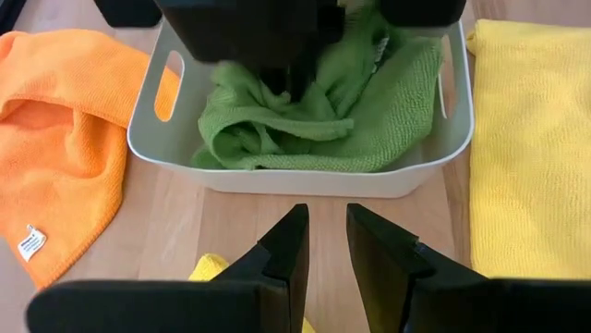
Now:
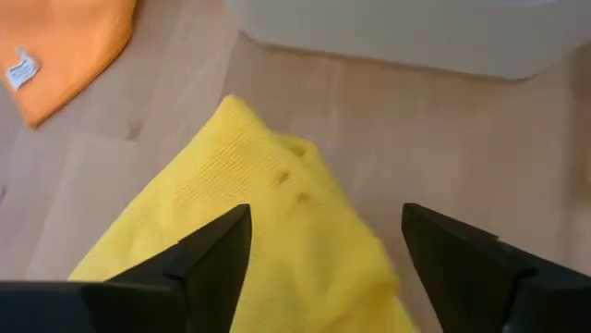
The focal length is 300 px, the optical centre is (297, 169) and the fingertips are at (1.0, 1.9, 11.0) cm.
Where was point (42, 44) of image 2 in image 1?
[47, 219]
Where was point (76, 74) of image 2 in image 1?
[78, 239]
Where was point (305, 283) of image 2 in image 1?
out of view
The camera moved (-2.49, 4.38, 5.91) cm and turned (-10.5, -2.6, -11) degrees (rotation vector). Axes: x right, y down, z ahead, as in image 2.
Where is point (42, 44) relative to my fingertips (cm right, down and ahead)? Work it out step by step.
In image 1: (47, 219)
Lens distortion: small
Corrected for the turn = (47, 219) rotated by (10.5, 2.6, 11) degrees = (69, 118)
Shift in y = 118 - 44 = 74 px
Pixels from centre = 118 - 169 = -51 px
Depth = (focal length · move down - pixels from centre · move ahead) / shift = (300 · 4.38 - (-51) · 5.91) / 74 = (1314 - (-301.41)) / 74 = 1615.41 / 74 = 21.8 cm
Right of the camera ≈ -18.8 cm
Down from the camera ≈ -9.2 cm
From the fingertips = (right, down, depth) - fingertips = (-18.8, -9.2, 21.8) - (1.0, 1.9, 11.0) = (-19.8, -11.1, 10.8) cm
Is that point where the fingertips would close? no
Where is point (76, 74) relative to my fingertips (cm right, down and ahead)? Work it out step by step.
In image 1: (78, 239)
Lens distortion: small
Corrected for the turn = (78, 239) rotated by (10.5, 2.6, 11) degrees = (97, 142)
Shift in y = 142 - 74 = 68 px
Pixels from centre = 142 - 169 = -27 px
Depth = (focal length · move down - pixels from centre · move ahead) / shift = (300 · 4.38 - (-27) · 5.91) / 68 = (1314 - (-159.57)) / 68 = 1473.57 / 68 = 21.7 cm
Right of the camera ≈ -16.3 cm
Down from the camera ≈ -6.9 cm
From the fingertips = (right, down, depth) - fingertips = (-16.3, -6.9, 21.7) - (1.0, 1.9, 11.0) = (-17.3, -8.8, 10.7) cm
Is that point where the fingertips would close? no
